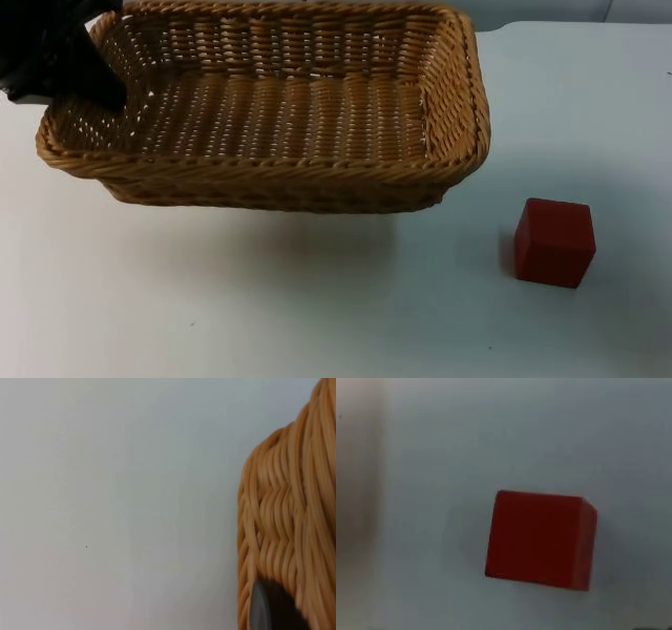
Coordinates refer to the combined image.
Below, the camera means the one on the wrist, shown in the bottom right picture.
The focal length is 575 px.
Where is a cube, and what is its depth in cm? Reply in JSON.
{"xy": [542, 539], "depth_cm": 32.2}
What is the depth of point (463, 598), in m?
0.384
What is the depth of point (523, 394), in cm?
39.8
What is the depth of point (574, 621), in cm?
35.1
